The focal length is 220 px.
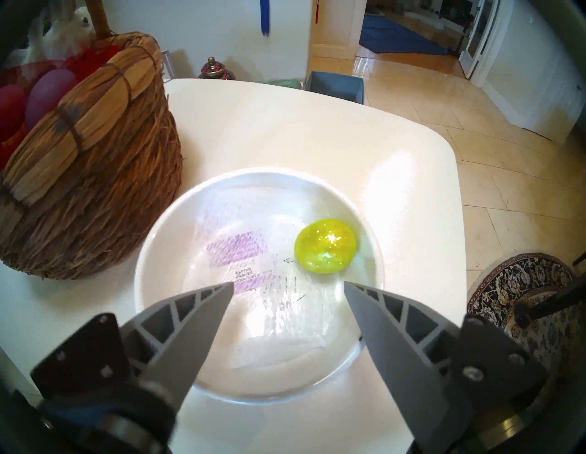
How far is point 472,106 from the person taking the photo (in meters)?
1.829

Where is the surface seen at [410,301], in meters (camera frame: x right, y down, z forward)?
(0.050, 0.032, 0.087)

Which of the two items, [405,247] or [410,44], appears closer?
[405,247]

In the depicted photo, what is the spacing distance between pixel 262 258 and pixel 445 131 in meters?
2.030

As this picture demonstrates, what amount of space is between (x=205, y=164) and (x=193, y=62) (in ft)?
4.467

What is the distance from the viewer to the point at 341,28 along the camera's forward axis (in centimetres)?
194.6

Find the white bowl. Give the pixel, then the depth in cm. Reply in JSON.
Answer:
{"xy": [165, 229], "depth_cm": 13.6}

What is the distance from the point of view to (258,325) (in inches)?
5.59

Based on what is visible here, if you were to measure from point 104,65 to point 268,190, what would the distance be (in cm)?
12.8

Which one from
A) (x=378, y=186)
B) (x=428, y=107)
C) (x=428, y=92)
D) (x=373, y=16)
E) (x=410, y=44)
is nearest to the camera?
(x=378, y=186)

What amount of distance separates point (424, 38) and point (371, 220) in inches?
174.41

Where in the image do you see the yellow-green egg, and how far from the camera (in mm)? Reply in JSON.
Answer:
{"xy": [324, 246], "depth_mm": 132}

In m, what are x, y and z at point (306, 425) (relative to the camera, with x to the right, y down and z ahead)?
(0.011, 0.125, 0.120)

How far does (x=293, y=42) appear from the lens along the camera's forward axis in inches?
43.90

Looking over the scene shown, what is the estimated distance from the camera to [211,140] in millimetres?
255

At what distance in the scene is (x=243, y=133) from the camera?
261mm

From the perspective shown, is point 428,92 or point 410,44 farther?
point 410,44

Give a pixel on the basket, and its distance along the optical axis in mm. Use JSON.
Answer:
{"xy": [95, 178], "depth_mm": 111}

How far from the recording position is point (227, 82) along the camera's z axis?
32.9cm

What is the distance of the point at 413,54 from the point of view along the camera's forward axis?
245.8cm
